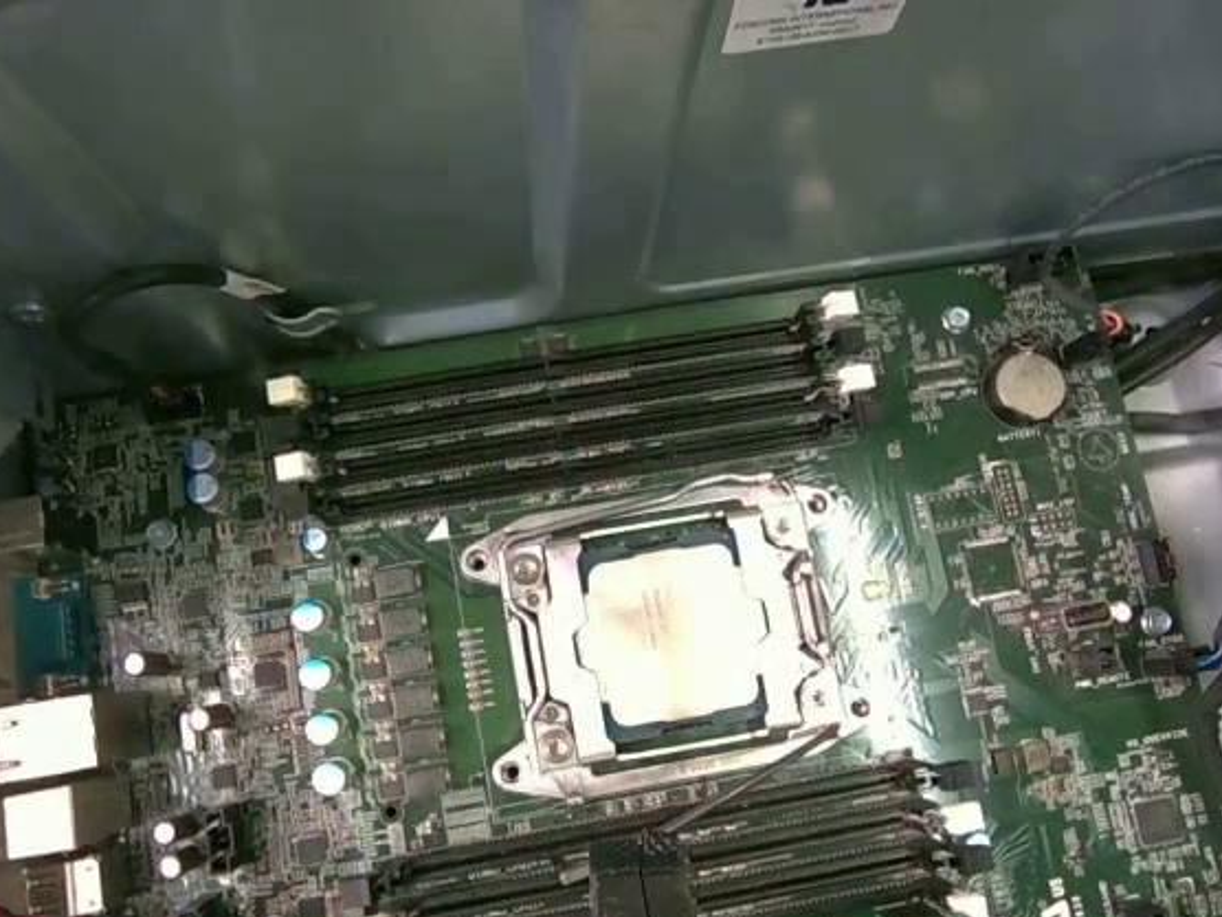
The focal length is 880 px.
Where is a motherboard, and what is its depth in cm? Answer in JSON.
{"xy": [436, 616], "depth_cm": 23.2}
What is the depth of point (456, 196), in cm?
17.9
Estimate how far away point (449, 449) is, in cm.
23.4
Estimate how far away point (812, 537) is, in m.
0.24
